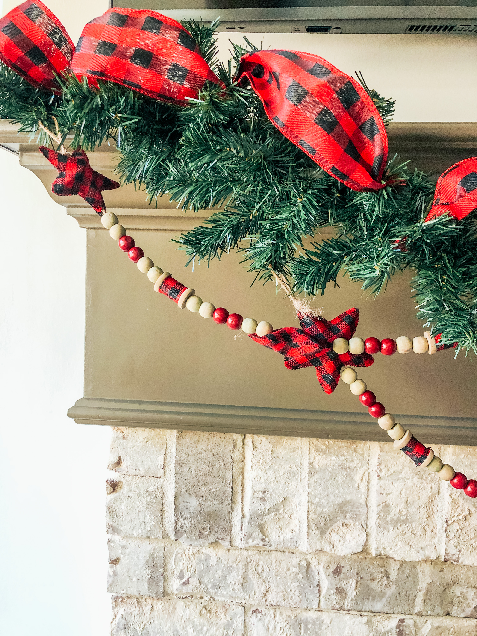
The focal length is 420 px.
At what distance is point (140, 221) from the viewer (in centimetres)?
68

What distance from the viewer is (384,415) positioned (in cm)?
44

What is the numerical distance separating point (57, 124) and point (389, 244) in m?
0.34

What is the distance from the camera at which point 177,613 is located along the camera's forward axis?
78 cm

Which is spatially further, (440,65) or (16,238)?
(16,238)

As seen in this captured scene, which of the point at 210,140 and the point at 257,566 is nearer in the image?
the point at 210,140

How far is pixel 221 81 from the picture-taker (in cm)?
38

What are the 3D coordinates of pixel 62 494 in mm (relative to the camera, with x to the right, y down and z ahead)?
(-349, 350, 835)

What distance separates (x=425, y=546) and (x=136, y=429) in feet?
1.75

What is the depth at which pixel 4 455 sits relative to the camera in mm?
834

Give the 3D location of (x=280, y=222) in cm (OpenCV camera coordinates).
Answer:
(4, -9, 38)

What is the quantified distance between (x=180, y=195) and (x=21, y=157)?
392 millimetres

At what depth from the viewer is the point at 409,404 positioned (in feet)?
2.22

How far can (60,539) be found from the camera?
2.76ft

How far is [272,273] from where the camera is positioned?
0.45 meters

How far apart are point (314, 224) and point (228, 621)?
2.44ft

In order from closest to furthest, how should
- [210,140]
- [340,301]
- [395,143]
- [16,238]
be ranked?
[210,140]
[395,143]
[340,301]
[16,238]

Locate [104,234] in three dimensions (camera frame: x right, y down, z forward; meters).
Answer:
(-0.22, -0.14, 0.70)

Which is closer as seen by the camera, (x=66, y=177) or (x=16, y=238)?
(x=66, y=177)

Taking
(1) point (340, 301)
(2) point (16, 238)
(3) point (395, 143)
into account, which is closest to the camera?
(3) point (395, 143)

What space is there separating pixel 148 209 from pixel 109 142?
0.36 ft

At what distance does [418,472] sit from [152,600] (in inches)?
21.2

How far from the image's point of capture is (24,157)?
0.65 metres
